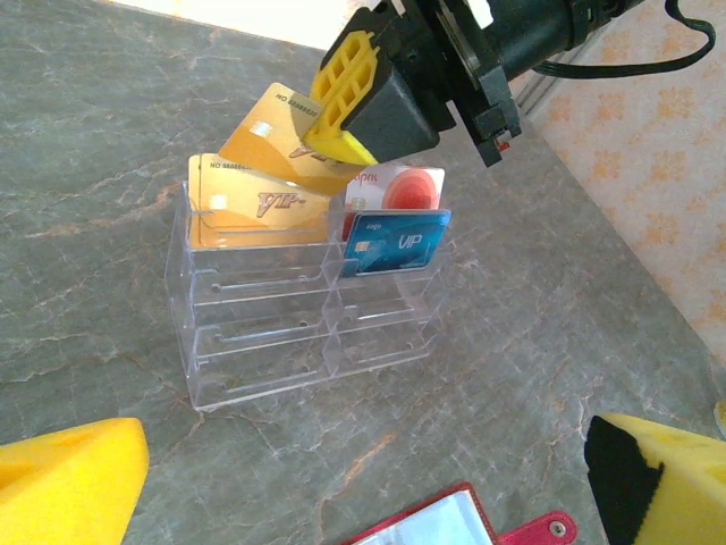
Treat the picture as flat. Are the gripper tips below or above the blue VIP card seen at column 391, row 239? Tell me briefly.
The gripper tips appear below the blue VIP card seen at column 391, row 239 in the picture.

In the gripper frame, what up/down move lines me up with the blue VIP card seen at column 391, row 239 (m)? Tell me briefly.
It's 0.049 m down.

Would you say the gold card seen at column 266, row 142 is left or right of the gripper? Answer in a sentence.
Relative to my fingers, the gold card seen at column 266, row 142 is on my left.

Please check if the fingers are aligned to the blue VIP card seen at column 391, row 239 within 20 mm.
No

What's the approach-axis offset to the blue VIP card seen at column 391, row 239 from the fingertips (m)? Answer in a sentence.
Only counting the approach direction, the blue VIP card seen at column 391, row 239 is forward of the fingertip plane by 0.239 m.

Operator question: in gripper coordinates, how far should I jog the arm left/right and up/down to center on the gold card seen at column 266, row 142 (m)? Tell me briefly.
Move the gripper 0.052 m left and 0.032 m up.

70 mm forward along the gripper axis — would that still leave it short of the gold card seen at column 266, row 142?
Yes

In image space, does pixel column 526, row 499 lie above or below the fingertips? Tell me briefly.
Pixel column 526, row 499 appears below the fingertips in the image.

